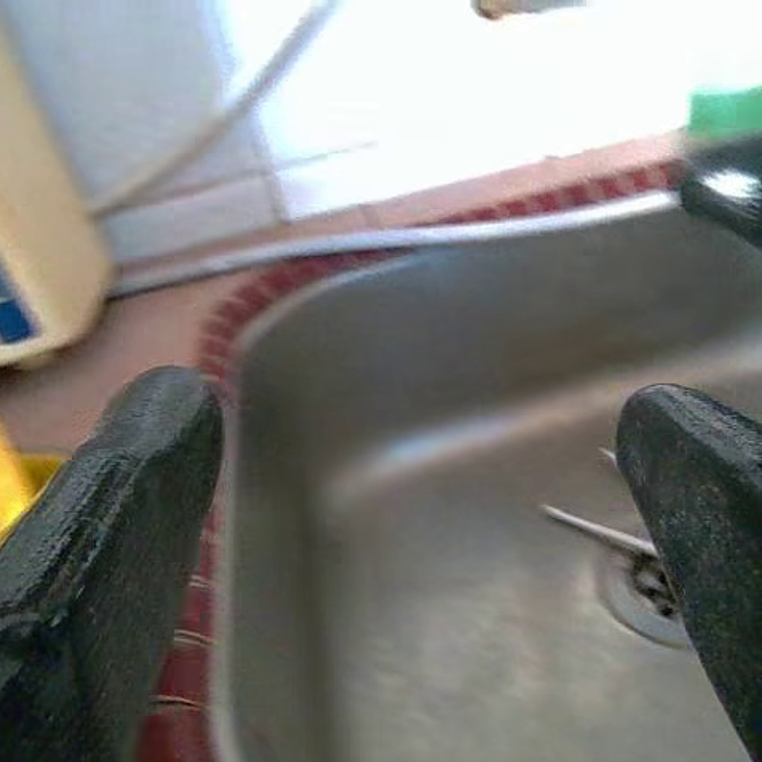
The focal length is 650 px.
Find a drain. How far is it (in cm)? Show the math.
Location: (636, 590)
Endpoints: (618, 550), (656, 641)
Apparent span = √((656 − 618)² + (641 − 550)²) = 99 px
True span ≈ 5.3 cm
Distance = focal length × true span ÷ apparent span = 650 × 5.3 ÷ 99 = 34.8 cm
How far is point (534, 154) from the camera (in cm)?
45.1
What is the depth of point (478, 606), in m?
0.35
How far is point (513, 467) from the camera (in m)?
0.41
